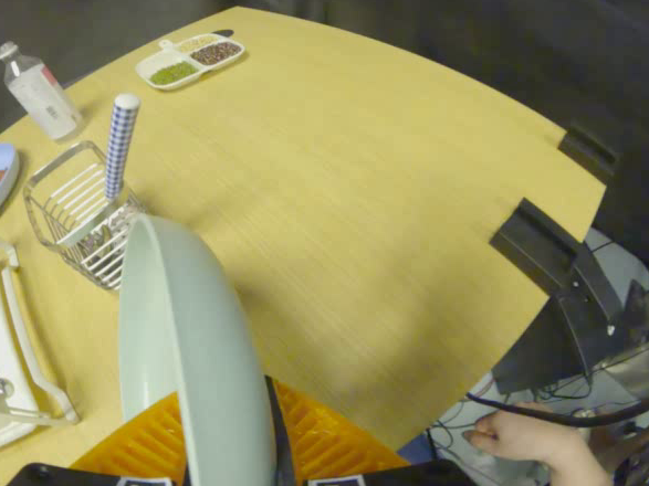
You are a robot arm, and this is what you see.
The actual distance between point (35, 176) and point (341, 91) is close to 34.9 cm.
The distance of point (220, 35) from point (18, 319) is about 56.6 cm.
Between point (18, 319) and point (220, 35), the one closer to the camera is point (18, 319).
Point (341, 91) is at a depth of 40.6 cm.
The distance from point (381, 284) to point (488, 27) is 76.3 cm.
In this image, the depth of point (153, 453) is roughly 7.3 cm.
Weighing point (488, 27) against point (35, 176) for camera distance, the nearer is point (35, 176).
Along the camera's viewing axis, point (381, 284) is 26.5 cm out.
